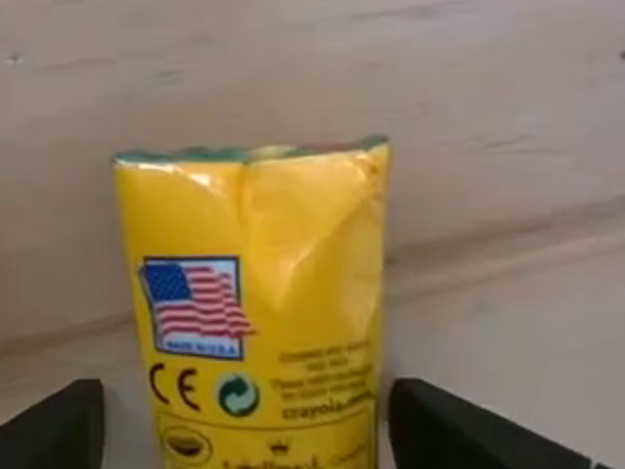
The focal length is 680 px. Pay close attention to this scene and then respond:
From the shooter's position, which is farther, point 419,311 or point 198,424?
point 419,311

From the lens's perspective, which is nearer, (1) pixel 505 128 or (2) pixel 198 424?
(2) pixel 198 424

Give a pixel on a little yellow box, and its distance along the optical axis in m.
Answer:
(263, 426), 0.085 m

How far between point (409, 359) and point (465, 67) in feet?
0.15

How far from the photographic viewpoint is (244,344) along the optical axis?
83 mm

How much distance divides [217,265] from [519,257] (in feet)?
0.18

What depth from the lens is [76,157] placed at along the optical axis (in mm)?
95

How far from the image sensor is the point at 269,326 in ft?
0.27

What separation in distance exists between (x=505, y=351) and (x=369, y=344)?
0.04 metres

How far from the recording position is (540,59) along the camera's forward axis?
108 millimetres

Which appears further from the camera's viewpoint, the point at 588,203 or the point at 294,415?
the point at 588,203

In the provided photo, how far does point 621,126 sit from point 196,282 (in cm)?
7.1

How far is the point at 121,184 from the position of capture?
83 millimetres

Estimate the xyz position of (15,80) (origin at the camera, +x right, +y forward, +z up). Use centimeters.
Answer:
(-4.2, 9.1, 2.2)

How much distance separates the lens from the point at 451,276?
0.11 meters

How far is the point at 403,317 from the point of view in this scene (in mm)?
111

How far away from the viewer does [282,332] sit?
0.273 feet

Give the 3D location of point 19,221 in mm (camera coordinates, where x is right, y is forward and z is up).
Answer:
(-43, 95, 2)
